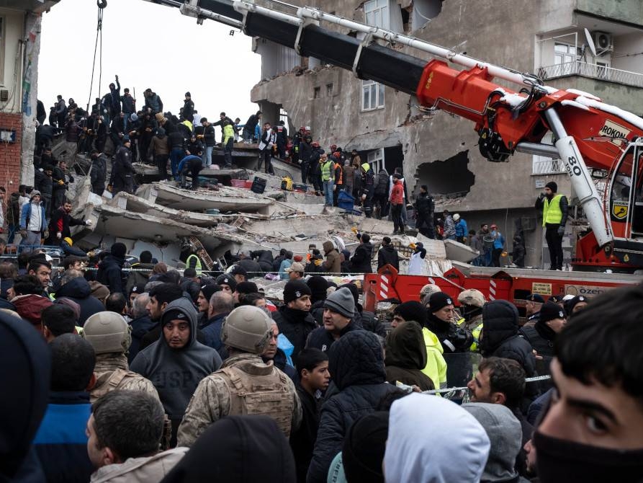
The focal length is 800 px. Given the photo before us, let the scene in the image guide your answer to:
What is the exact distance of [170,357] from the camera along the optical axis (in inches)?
211

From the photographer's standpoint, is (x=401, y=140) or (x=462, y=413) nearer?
(x=462, y=413)

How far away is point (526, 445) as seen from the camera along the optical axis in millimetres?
3520

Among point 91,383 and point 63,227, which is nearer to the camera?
point 91,383

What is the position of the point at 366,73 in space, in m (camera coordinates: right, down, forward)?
(0.92, -3.45, 16.47)

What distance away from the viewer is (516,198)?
100 ft

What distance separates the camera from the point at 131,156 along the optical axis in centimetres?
2650

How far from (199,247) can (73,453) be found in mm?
18271

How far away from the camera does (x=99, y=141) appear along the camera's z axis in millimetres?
26077

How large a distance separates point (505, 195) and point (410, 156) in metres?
5.63

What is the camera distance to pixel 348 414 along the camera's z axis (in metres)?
4.34

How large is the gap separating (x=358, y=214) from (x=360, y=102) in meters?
11.8

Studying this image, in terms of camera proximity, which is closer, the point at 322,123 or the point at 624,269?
the point at 624,269

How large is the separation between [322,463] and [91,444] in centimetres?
137

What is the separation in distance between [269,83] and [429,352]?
37427 millimetres

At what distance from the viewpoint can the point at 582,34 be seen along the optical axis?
29.8m

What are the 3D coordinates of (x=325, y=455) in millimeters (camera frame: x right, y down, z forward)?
(23, 1127, 4223)

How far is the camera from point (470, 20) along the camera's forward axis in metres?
32.6

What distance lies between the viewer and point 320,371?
17.4 ft

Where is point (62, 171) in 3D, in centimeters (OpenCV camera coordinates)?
(-678, -182, 2091)

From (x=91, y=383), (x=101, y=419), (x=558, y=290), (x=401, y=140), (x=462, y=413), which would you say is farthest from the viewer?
(x=401, y=140)

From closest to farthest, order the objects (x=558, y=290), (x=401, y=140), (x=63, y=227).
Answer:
1. (x=558, y=290)
2. (x=63, y=227)
3. (x=401, y=140)

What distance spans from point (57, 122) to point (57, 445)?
26.0 metres
